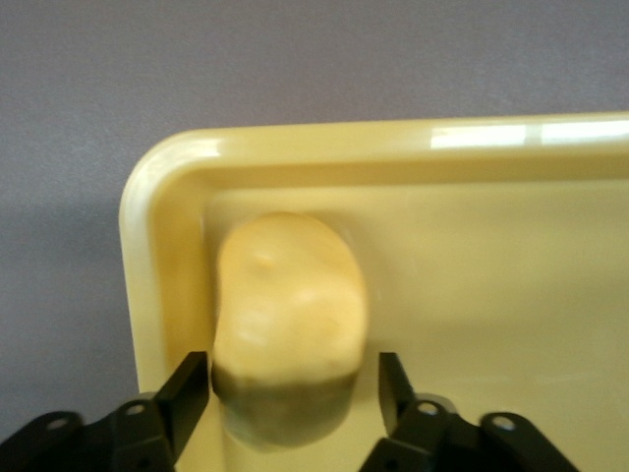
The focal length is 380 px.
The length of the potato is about 4in.
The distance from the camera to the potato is 5in.
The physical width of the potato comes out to 2in.
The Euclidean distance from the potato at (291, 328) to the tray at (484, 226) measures 4in.
